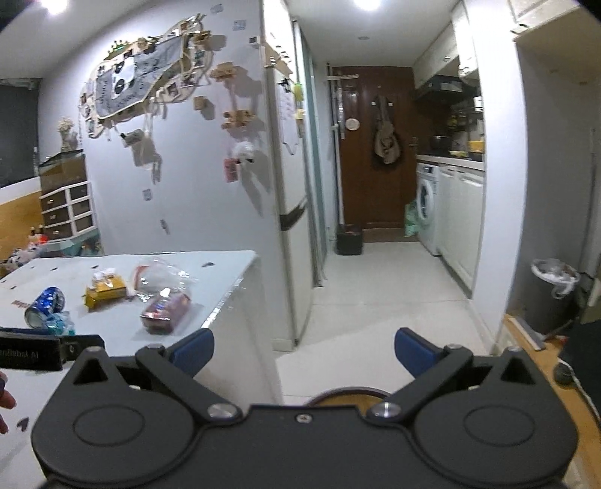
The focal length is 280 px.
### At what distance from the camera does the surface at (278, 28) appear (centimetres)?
About 104.3cm from the camera.

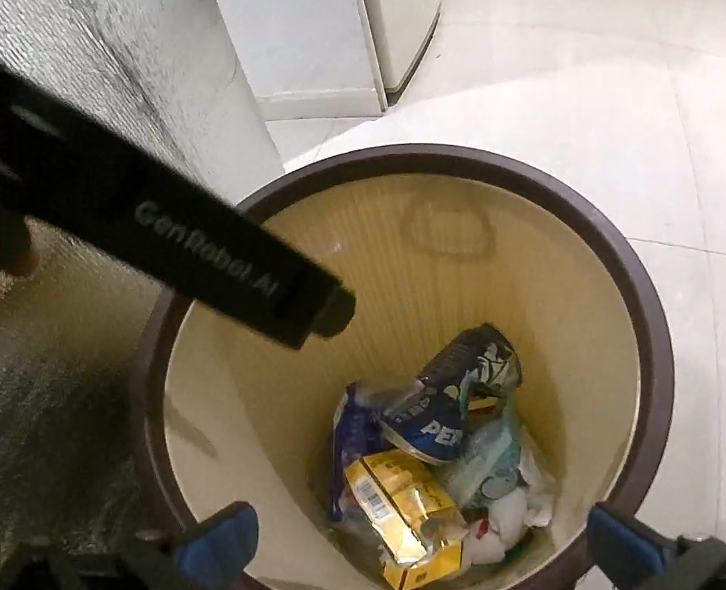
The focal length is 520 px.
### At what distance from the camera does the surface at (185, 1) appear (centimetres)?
About 35.2cm from the camera.

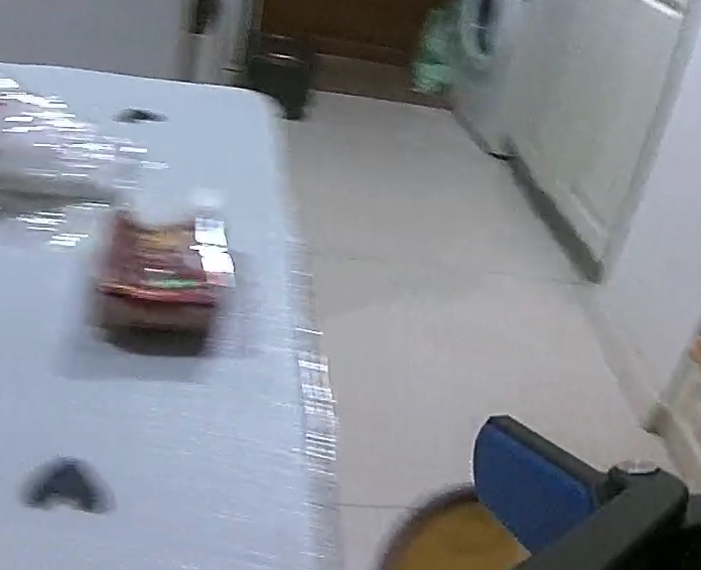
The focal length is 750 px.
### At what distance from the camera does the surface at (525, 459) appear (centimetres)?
About 12.4cm from the camera.

